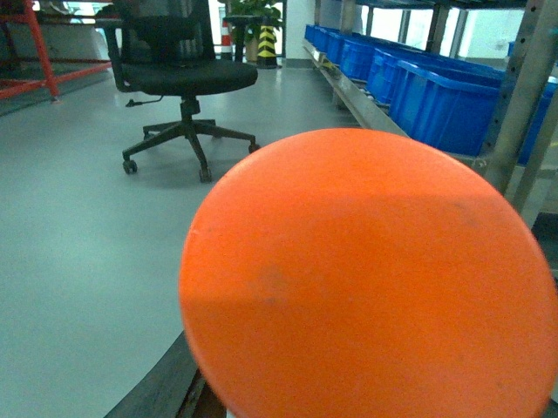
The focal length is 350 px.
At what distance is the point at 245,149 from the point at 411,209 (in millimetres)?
1802

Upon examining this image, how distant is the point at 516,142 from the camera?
0.72 metres

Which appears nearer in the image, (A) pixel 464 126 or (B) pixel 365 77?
(A) pixel 464 126

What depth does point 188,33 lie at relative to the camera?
5.244 feet

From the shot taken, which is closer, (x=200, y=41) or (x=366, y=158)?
(x=366, y=158)

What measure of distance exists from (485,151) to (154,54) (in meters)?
1.43

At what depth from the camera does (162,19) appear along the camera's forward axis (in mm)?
1517

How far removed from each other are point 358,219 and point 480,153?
2.706ft

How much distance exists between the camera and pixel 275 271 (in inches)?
2.66

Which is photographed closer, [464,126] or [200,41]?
[464,126]

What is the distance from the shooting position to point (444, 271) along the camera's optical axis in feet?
0.22

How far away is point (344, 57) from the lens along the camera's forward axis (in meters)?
1.71

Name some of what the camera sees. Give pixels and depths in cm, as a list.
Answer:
- capacitor (366,271): 6.7 cm

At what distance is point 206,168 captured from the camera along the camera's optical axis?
1.46 meters

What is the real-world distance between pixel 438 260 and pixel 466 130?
852 millimetres

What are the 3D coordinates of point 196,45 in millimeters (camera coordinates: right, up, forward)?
(-432, 808, 1637)

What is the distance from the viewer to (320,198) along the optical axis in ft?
0.24

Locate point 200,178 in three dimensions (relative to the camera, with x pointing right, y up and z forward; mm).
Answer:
(-366, 158, 1465)
